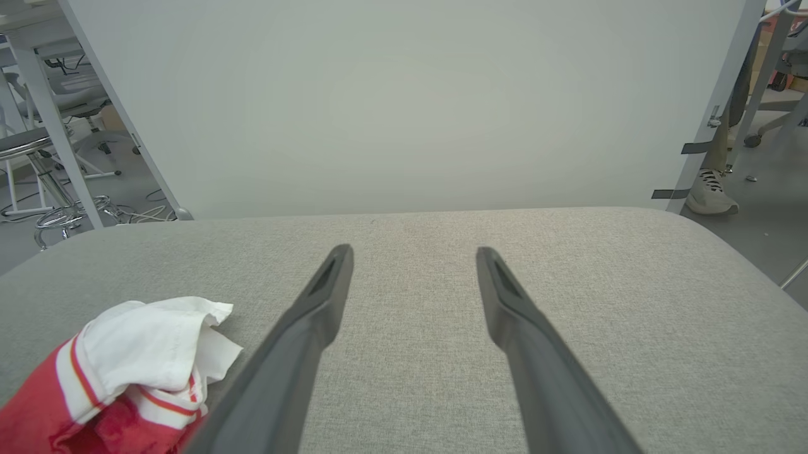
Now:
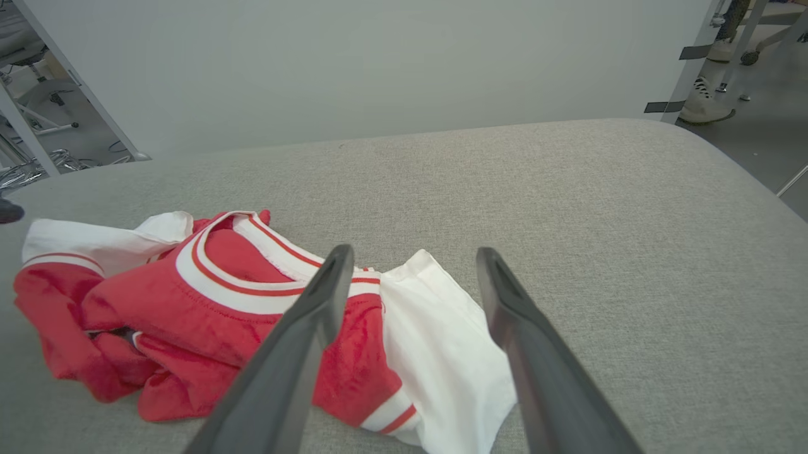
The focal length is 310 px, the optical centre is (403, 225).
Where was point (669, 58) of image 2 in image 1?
[671, 150]
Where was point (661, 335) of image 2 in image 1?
[674, 428]
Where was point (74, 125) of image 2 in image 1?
[117, 172]
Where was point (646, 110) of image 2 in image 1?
[653, 196]
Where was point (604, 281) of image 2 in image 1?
[619, 371]
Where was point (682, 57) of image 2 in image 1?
[683, 151]
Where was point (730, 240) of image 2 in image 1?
[736, 335]
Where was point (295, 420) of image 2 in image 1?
on the gripper
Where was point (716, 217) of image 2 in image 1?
[722, 311]
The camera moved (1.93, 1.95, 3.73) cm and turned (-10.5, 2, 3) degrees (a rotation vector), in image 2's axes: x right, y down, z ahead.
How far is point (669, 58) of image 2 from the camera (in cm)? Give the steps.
Match in image 1: (671, 150)
Lens distortion: too large to triangulate
Estimated depth ~ 49.6 cm
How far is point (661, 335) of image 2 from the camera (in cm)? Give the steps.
Match in image 1: (674, 428)
Lens distortion: too large to triangulate
Estimated depth ~ 19.0 cm
